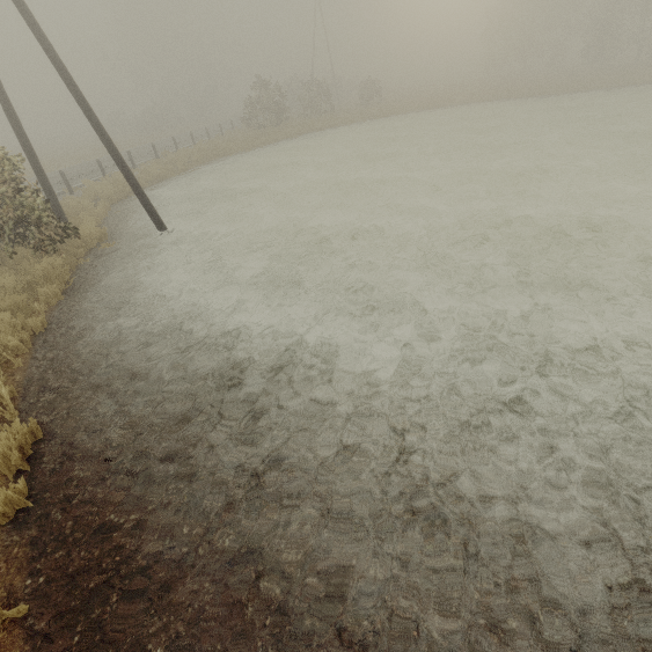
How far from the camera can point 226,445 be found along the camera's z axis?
4145mm

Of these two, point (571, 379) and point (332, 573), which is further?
point (571, 379)

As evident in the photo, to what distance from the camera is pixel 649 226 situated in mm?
8170

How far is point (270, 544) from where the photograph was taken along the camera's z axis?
3.14 m

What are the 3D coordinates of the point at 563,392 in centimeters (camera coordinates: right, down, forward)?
(279, 78, 432)

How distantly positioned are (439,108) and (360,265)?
30.2 meters

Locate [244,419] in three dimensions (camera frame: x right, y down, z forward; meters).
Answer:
(-0.99, 1.15, 4.46)

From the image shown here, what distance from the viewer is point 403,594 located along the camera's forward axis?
8.92 ft

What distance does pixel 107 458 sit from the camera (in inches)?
164

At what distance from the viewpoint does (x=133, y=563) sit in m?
3.12

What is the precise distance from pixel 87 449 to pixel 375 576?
3555mm

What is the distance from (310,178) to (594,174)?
10.1 m

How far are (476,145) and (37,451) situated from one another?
64.5ft

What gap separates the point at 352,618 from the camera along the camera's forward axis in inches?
103

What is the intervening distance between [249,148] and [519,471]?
2534 cm

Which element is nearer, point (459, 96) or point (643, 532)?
point (643, 532)

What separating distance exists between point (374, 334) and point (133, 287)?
18.6 ft

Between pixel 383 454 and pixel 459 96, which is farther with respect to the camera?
pixel 459 96

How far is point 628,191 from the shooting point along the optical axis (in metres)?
10.2

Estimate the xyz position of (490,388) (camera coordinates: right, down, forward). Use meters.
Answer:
(2.00, 0.77, 4.49)

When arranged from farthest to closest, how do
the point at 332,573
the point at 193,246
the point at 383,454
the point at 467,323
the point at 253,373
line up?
the point at 193,246, the point at 467,323, the point at 253,373, the point at 383,454, the point at 332,573

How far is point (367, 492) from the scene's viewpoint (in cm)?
346

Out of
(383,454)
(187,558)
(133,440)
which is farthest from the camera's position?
(133,440)
